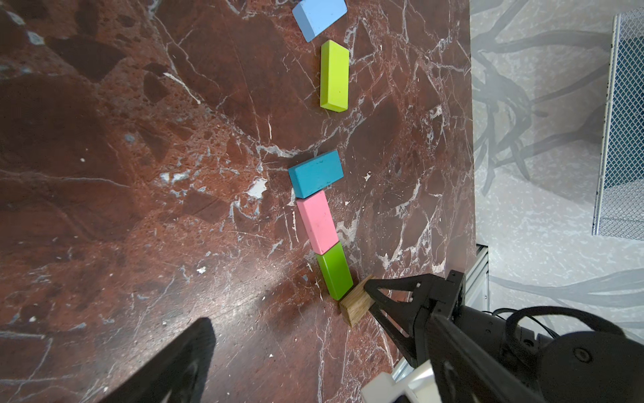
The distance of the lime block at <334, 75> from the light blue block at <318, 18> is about 50 mm.
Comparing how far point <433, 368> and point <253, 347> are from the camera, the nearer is point <433, 368>.
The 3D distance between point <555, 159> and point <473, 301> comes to 378 mm.
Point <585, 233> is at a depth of 516 mm.
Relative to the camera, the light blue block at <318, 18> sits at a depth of 223 mm.
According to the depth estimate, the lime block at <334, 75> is 241 mm from the camera.
